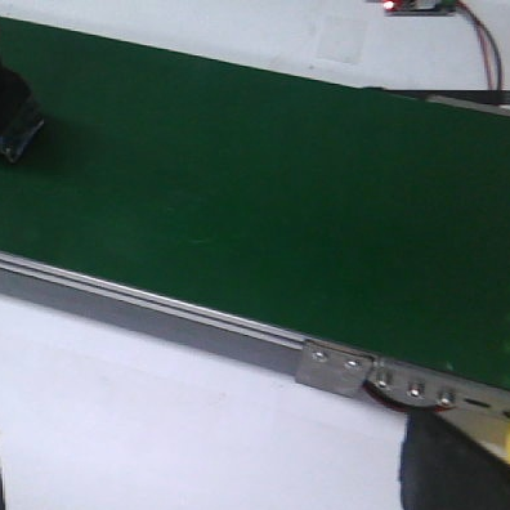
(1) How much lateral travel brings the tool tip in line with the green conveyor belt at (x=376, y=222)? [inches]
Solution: right: 3.4 in
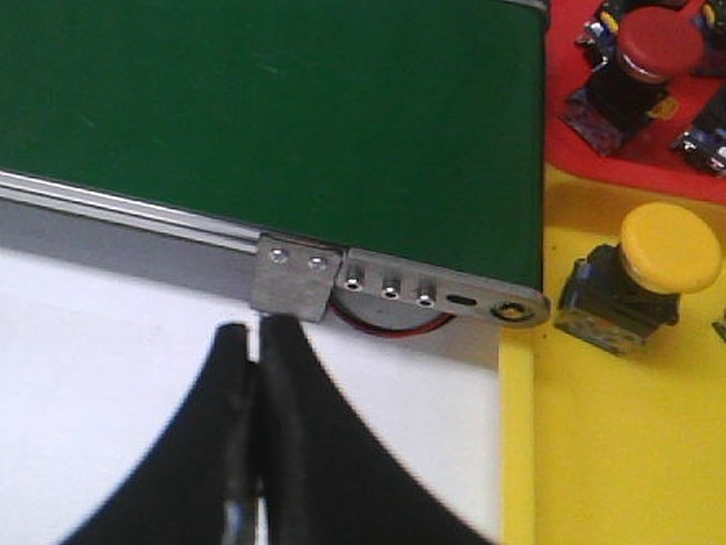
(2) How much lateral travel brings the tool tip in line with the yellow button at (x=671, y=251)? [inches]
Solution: right: 6.1 in
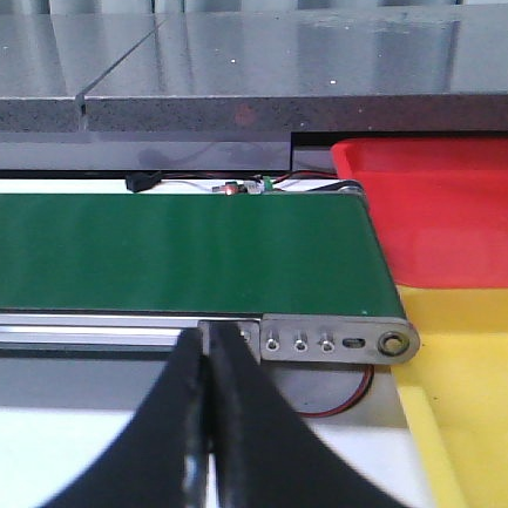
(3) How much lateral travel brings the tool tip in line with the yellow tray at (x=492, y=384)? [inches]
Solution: right: 6.6 in
